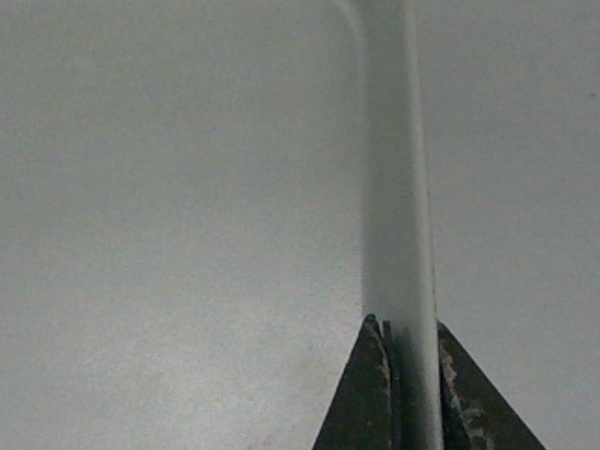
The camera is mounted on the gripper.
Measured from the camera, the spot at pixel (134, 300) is 4.5 inches away.
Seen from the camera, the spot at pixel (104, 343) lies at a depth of 4.4 inches.
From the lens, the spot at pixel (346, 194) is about 4.6 inches away.
